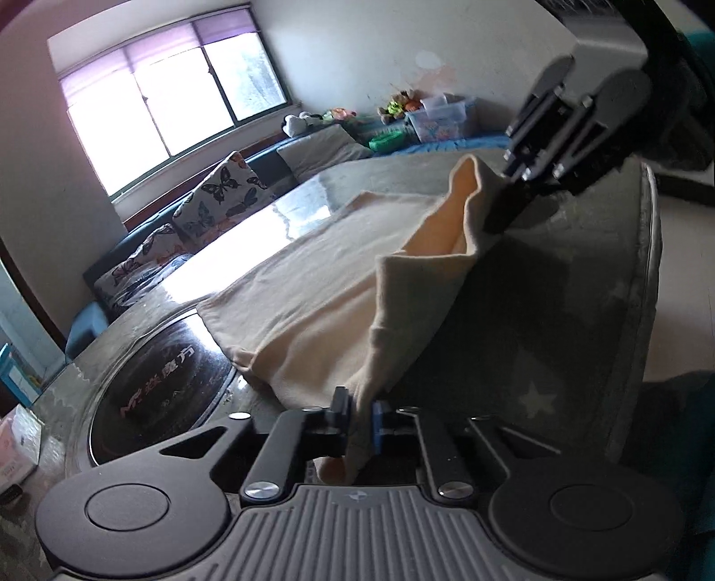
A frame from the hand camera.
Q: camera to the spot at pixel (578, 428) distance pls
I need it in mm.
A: Looks like 123 millimeters.
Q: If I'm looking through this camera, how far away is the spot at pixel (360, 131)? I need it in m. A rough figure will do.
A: The camera is 2.40 meters from the spot at pixel (360, 131).
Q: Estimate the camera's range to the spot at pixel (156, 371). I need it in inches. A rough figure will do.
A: The camera is 12 inches from the spot at pixel (156, 371).
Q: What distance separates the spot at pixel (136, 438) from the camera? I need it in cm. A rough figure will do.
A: About 23 centimeters.
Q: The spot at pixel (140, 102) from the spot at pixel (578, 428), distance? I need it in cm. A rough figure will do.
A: roughly 325 centimeters
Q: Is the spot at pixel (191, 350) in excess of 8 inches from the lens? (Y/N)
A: Y
